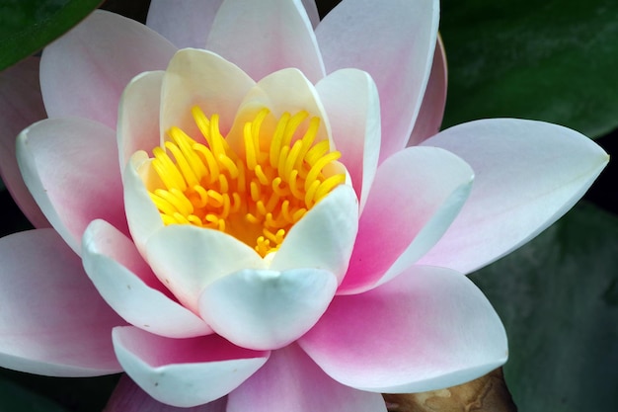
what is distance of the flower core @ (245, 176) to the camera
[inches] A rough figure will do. Roughly 8 in
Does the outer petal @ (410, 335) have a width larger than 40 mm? Nope
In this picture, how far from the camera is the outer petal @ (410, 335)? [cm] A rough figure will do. Roughly 18 cm
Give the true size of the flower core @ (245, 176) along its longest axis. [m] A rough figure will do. Roughly 0.04 m
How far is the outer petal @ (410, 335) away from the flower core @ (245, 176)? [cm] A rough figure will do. Roughly 5 cm
